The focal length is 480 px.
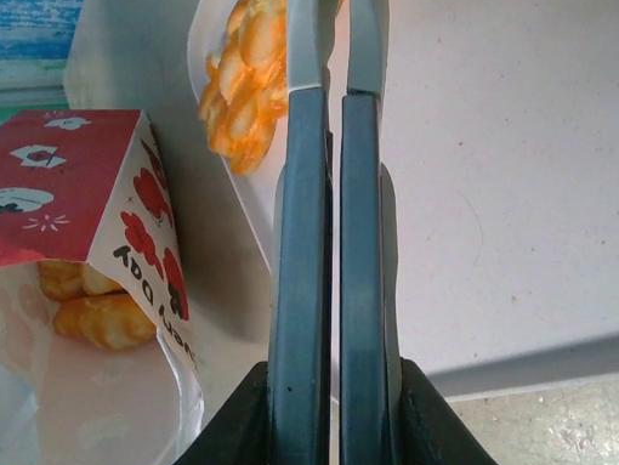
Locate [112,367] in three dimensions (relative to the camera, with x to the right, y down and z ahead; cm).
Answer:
(-18.1, 12.4, 44.5)

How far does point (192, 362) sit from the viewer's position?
31.4 cm

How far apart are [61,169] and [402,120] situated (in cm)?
24.4

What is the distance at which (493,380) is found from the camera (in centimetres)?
19.7

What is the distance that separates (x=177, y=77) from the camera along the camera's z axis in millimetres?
394

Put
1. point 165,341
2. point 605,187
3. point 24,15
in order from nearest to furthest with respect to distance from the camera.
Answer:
1. point 605,187
2. point 165,341
3. point 24,15

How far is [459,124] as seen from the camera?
0.183 metres

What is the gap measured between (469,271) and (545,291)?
0.033 meters

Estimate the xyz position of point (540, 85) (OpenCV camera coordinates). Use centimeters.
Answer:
(7.7, -4.9, 15.3)

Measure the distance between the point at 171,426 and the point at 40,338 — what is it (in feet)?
0.496

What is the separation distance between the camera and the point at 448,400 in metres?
0.209

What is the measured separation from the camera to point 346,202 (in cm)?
8.7

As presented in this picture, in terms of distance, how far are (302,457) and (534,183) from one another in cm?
13.1

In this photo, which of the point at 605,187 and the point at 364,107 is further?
the point at 605,187

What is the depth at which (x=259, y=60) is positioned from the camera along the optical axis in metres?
0.237

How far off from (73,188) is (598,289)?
0.295 meters

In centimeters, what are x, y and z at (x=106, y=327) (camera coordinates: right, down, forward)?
(-18.3, 8.5, 43.6)

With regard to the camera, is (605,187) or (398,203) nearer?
(605,187)

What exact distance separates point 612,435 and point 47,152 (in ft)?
1.226

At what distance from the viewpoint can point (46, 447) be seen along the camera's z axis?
352 millimetres

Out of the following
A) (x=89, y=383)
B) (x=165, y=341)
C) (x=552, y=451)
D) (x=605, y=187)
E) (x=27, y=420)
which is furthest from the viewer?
(x=89, y=383)

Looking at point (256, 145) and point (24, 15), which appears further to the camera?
point (24, 15)

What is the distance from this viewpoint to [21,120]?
39.7cm
